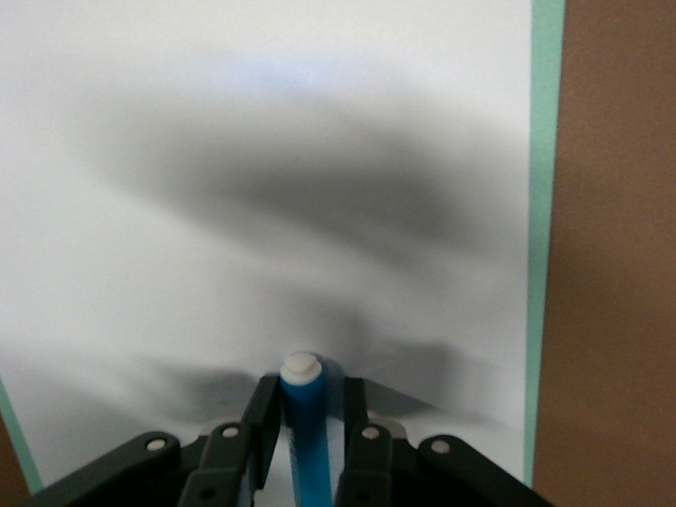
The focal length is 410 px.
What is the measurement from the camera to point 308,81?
130 millimetres

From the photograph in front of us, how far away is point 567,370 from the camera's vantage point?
0.155 m

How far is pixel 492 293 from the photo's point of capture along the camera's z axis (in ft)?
0.482

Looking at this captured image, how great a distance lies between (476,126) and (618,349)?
0.100 metres

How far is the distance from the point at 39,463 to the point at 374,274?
17.2 centimetres

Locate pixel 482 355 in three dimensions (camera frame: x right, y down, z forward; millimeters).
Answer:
(54, 38, 154)

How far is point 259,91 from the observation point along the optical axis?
0.431 ft

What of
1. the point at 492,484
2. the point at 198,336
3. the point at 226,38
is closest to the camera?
the point at 492,484

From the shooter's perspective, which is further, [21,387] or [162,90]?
[21,387]

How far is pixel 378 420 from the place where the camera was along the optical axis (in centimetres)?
15.4

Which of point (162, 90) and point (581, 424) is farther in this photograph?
point (581, 424)

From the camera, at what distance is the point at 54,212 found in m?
0.146

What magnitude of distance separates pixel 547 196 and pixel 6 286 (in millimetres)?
202

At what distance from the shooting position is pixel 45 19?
12.9 centimetres

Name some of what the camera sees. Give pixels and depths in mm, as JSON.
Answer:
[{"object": "blue marker", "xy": [306, 433], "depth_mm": 151}]

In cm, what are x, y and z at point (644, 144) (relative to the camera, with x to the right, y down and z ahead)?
(9.9, -3.6, 13.1)

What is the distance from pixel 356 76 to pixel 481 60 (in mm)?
39

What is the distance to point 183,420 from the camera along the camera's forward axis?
16.9cm
